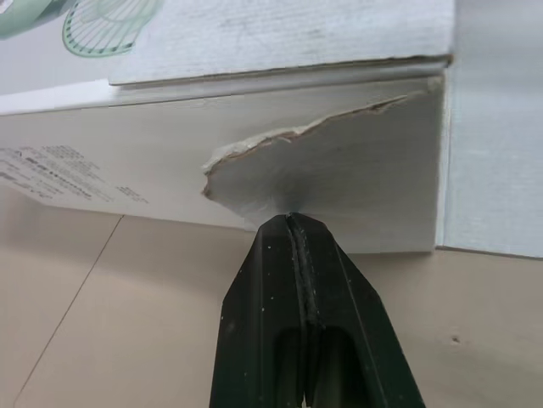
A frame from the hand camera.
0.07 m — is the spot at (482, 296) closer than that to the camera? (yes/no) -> No.
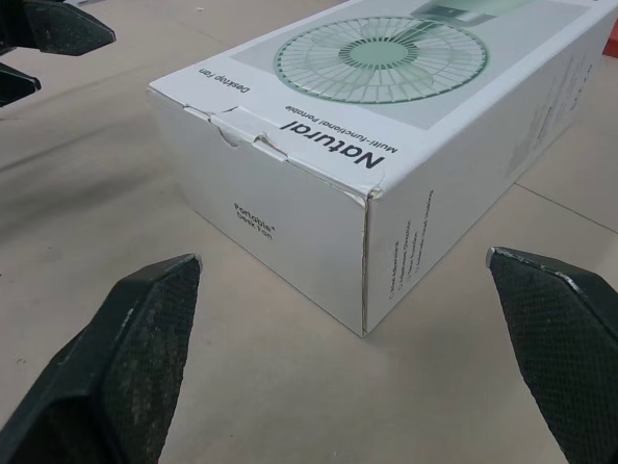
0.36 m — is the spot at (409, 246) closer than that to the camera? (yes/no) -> Yes.
